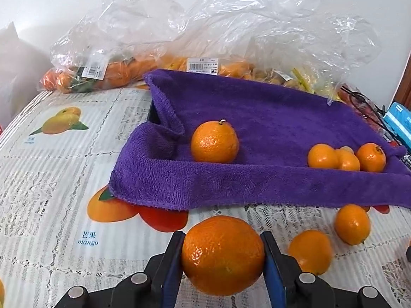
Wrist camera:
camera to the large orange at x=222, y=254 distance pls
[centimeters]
Approximately 8.9 cm.
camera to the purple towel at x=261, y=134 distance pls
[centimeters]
Approximately 25.3 cm.
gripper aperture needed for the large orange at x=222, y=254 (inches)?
Around 1.5 in across.
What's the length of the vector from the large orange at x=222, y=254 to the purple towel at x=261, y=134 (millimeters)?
Estimated: 191 mm.
